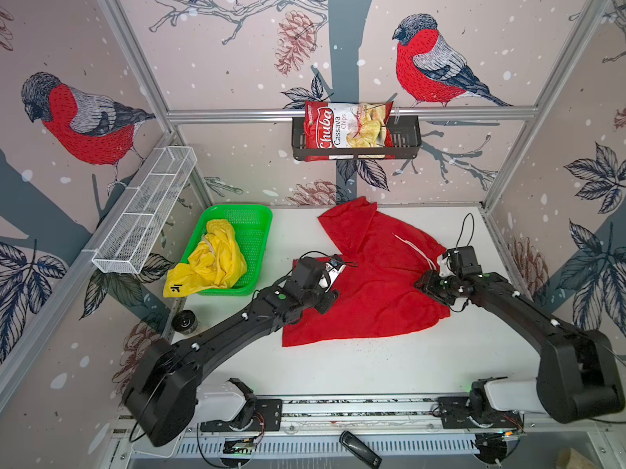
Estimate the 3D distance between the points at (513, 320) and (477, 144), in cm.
73.8
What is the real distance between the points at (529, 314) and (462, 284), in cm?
16.1
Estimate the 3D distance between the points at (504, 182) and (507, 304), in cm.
77.0
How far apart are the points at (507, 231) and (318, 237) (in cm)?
74.9
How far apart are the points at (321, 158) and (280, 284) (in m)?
0.444
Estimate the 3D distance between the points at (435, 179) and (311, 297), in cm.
77.8
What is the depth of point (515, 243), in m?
1.096
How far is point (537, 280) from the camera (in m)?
0.978
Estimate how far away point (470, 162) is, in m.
1.114
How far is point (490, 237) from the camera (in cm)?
113.5
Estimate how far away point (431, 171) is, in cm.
116.2
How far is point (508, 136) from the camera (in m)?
1.037
